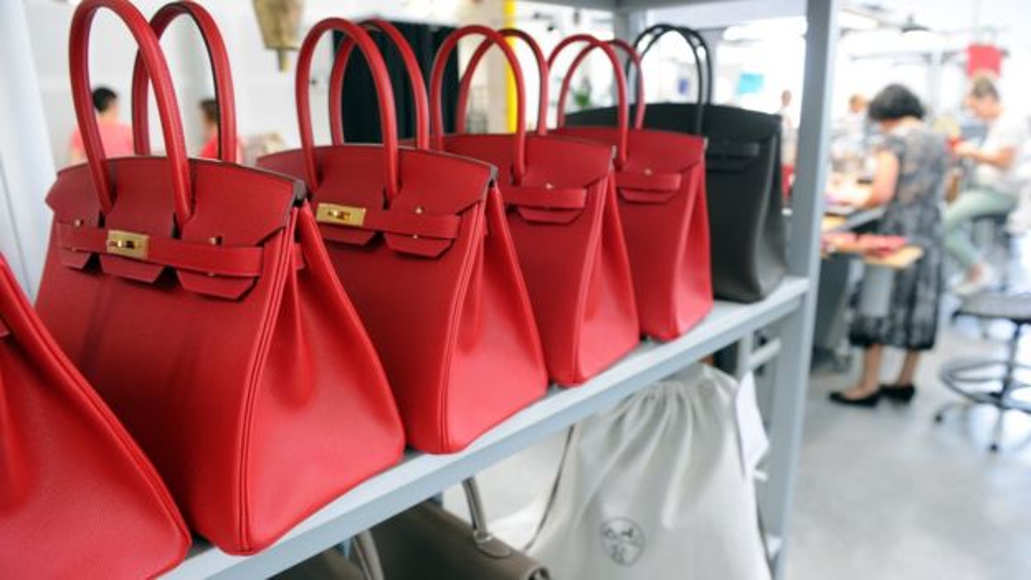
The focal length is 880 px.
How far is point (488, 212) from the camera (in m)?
0.88
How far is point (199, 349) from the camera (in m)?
0.77
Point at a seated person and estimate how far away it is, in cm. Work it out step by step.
Location: (985, 180)
Endpoints: (965, 294), (993, 81)
Size in pixels = sqrt((993 - 965)^2 + (294 - 81)^2) = 215 px
True size ≈ 114.1 cm
Depth = focal length * true size / size in pixels = 880 * 114.1 / 215 = 467.0 cm
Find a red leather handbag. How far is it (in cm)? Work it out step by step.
Location: (422, 266)
Endpoints: (316, 25), (491, 425)
Size in pixels = sqrt((491 - 316)^2 + (425 - 25)^2) = 437 px
True size ≈ 44.3 cm
Depth = focal length * true size / size in pixels = 880 * 44.3 / 437 = 89.2 cm
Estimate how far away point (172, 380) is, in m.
0.78
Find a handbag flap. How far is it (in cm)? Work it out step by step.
Location: (152, 223)
Endpoints: (57, 220), (285, 223)
Size in pixels = sqrt((285 - 57)^2 + (223 - 220)^2) = 228 px
True size ≈ 19.8 cm
Depth = focal length * true size / size in pixels = 880 * 19.8 / 228 = 76.4 cm
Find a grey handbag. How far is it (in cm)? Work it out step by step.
Location: (726, 177)
Endpoints: (656, 25), (775, 286)
Size in pixels = sqrt((775 - 656)^2 + (286 - 25)^2) = 287 px
True size ≈ 42.0 cm
Depth = focal length * true size / size in pixels = 880 * 42.0 / 287 = 128.8 cm
